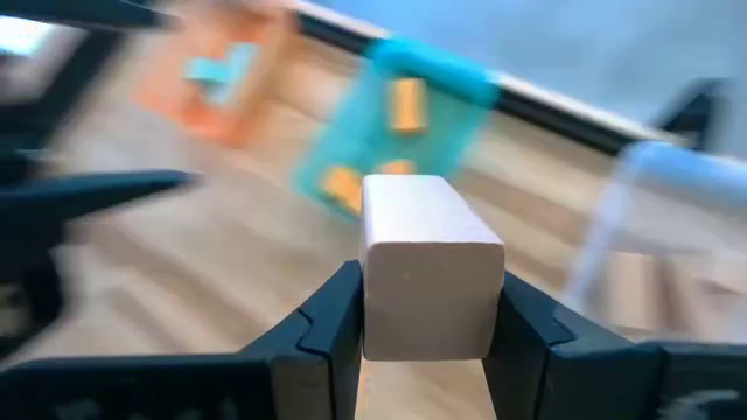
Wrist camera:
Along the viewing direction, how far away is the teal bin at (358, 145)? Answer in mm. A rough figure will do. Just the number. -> 433
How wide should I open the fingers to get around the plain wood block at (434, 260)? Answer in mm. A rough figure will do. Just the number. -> 30
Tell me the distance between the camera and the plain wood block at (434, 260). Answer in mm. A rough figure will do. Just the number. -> 82
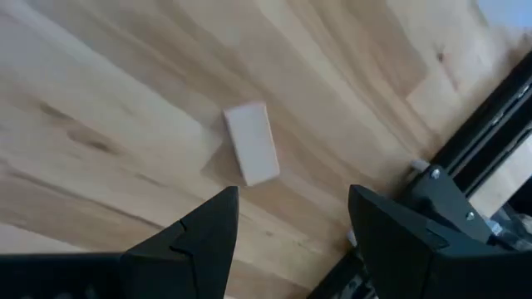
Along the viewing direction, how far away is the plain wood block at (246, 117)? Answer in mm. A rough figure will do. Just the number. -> 200
